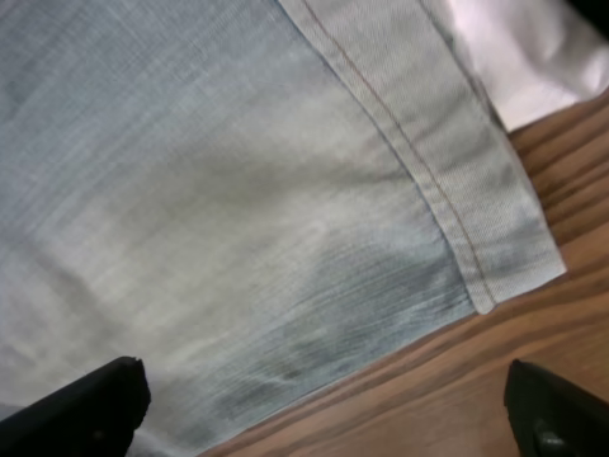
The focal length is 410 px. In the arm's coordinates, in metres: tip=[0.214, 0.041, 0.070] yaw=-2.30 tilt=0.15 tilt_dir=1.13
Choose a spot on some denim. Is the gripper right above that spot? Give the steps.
Denim: pixel (230, 197)
Spot straight below the gripper: (356, 220)
Offset right in the picture ≈ -0.053 m
Offset up in the picture ≈ 0.007 m
Picture right, in the arm's axes = (cos(yaw), sin(yaw)) = (cos(-2.30), sin(-2.30)) = (-0.666, -0.746)
Picture up, in the arm's axes = (-sin(yaw), cos(yaw)) = (0.746, -0.666)
Move = offset right × picture right + offset up × picture up = -0.053 × (-0.666, -0.746) + 0.007 × (0.746, -0.666) = (0.041, 0.035) m
New position = tip + move = (0.214, 0.041) + (0.041, 0.035) = (0.255, 0.076) m
Length of the move = √(0.041² + 0.035²) = 0.054 m
Lined up (within 0.02 m)? 0.054 ≥ 0.02, so no
